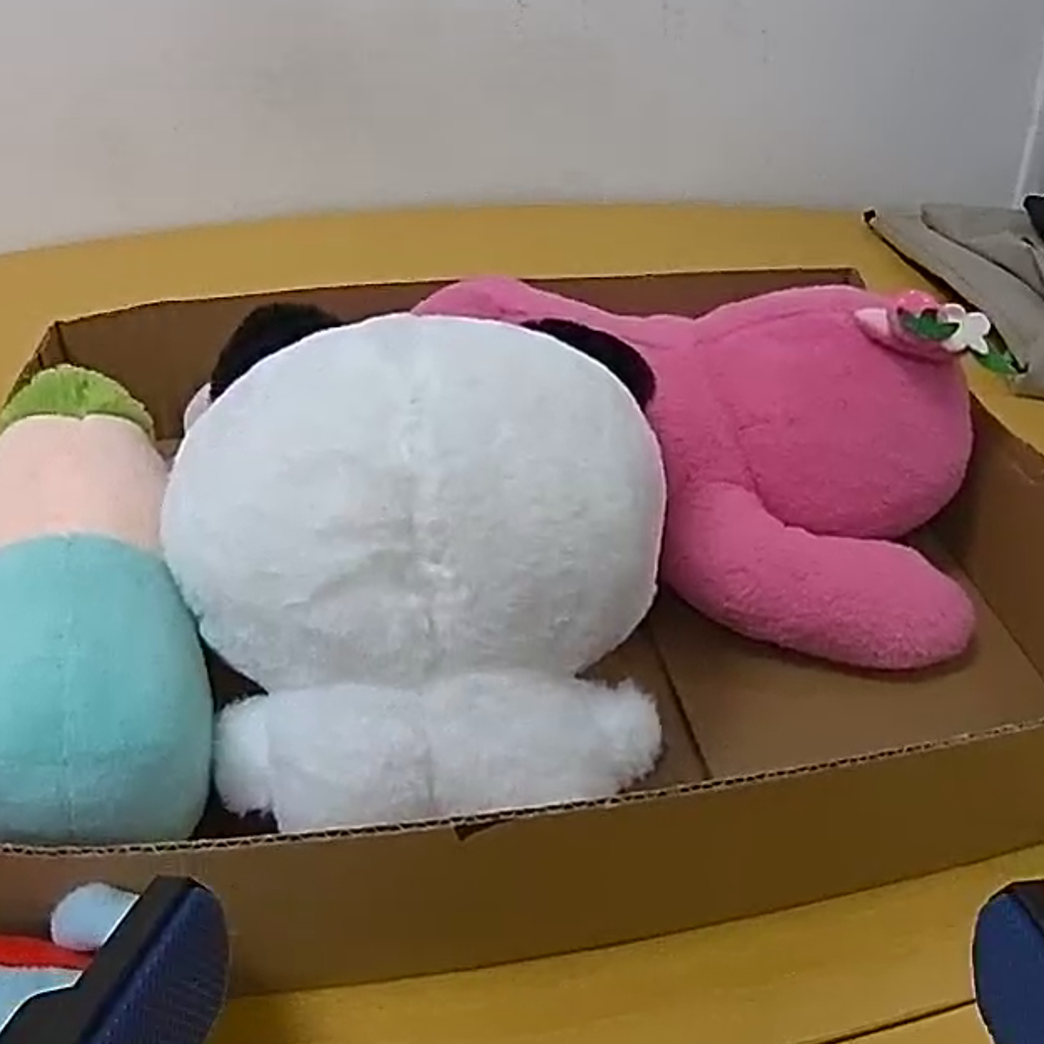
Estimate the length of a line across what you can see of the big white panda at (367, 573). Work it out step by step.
Real span ≈ 14.7 cm
Opposite edges: (183, 597), (662, 535)
Apparent span = √((662 − 183)² + (597 − 535)²) = 483 px
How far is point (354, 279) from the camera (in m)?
0.730
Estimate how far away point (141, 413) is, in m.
0.349
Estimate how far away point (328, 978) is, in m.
0.292
